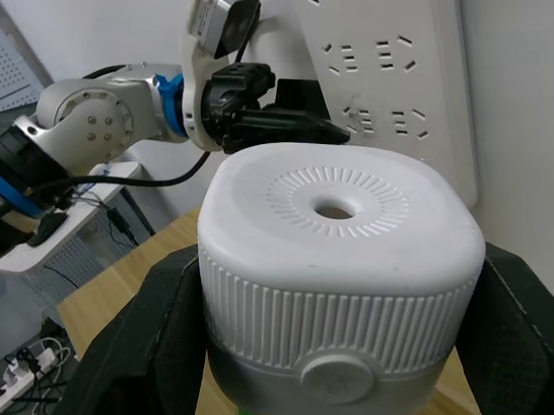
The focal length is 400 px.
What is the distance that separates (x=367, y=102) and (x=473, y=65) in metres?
0.062

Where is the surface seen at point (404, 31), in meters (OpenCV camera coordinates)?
(0.063, -0.087, 0.192)

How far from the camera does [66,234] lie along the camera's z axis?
37.99 inches

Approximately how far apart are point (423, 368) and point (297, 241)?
34 millimetres

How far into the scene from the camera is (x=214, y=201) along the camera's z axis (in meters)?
0.080

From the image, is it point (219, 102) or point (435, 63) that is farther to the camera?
point (219, 102)

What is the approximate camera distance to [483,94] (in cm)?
20.9

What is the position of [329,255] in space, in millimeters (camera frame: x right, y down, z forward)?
(9, 8, 66)

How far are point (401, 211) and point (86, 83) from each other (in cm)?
27.4

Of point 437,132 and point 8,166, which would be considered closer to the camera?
point 437,132

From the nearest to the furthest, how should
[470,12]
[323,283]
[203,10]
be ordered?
[323,283], [470,12], [203,10]

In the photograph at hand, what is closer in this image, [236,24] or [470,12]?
[470,12]

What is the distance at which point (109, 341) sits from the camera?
0.203 ft

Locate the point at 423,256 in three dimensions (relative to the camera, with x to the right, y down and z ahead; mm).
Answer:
(25, 8, 67)

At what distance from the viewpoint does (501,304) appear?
2.73 inches

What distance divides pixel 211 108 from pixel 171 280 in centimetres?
21.2

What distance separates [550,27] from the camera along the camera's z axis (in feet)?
0.549

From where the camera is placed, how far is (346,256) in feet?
0.216

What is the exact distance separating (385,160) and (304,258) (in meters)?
0.050

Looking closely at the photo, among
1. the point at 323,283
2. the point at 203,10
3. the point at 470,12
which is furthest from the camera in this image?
the point at 203,10

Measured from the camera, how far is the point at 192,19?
249mm

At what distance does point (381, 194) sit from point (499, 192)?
187 mm

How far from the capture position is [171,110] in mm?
296
